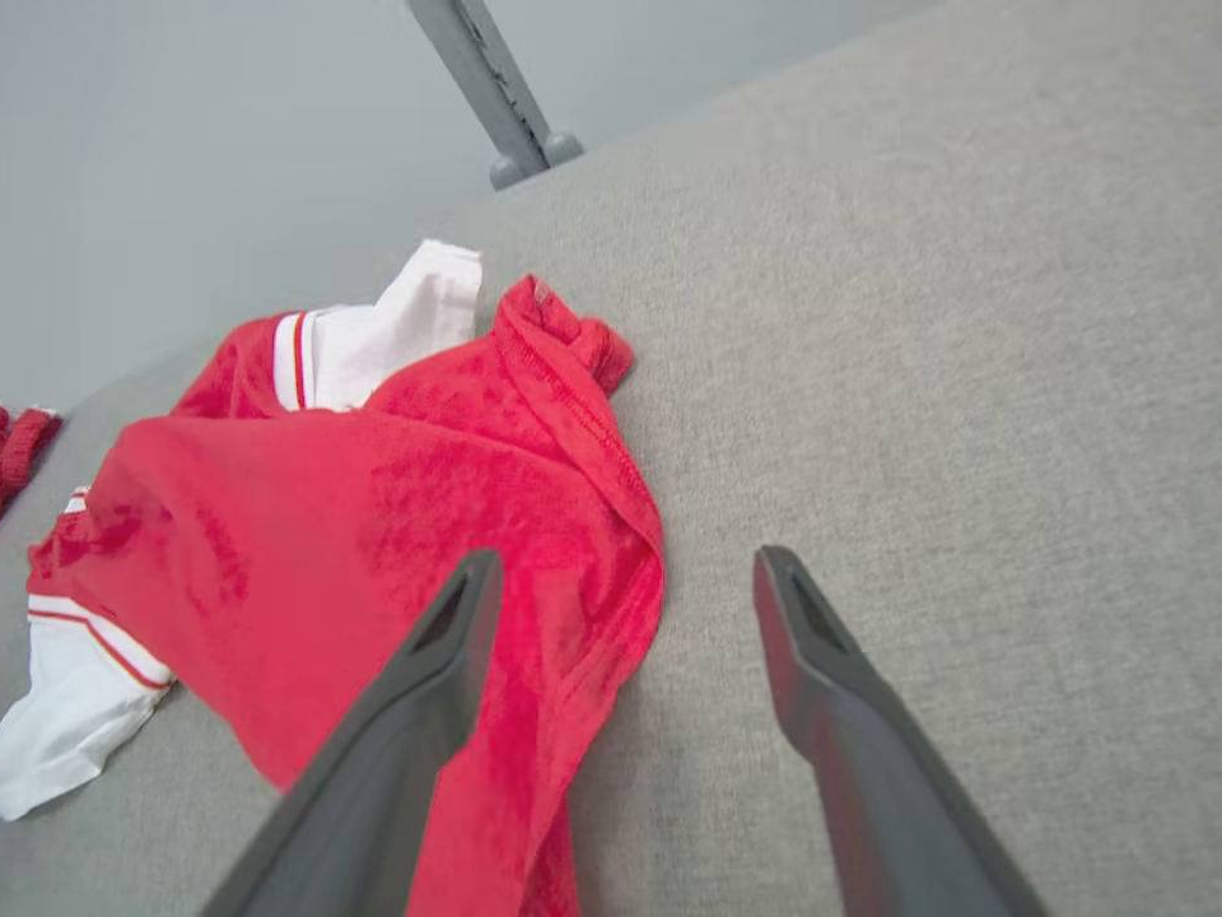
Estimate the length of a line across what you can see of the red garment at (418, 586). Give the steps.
Real size ≈ 20.5 cm
Edge pixels: (266, 775), (619, 338)
Apparent size = √((619 − 266)² + (775 − 338)²) = 562 px
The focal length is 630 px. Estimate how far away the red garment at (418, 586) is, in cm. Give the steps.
Distance = focal length × real size / apparent size = 630 × 20.5 / 562 = 23.0 cm
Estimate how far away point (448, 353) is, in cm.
25.5
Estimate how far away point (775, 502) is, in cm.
20.8
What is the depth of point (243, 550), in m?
0.24
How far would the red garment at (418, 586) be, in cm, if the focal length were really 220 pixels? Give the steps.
Distance = focal length × real size / apparent size = 220 × 20.5 / 562 = 8.0 cm
